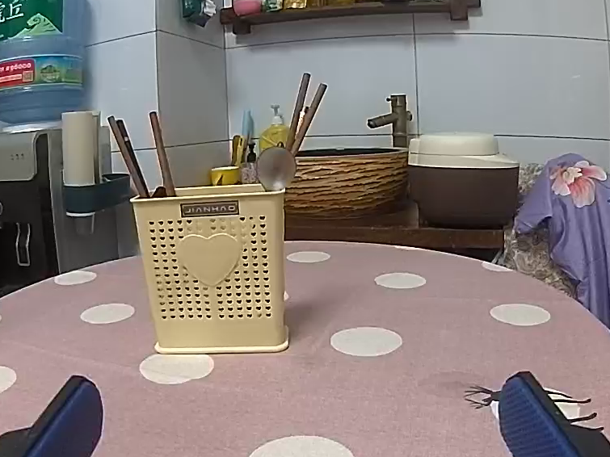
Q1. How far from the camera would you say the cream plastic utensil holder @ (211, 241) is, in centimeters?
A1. Close to 44.4 centimeters.

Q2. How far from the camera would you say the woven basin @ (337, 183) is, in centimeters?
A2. Close to 106.0 centimeters.

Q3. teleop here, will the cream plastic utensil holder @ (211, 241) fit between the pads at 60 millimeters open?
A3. no

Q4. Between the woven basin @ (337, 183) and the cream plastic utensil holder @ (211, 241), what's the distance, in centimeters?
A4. I get 64.8 centimeters.

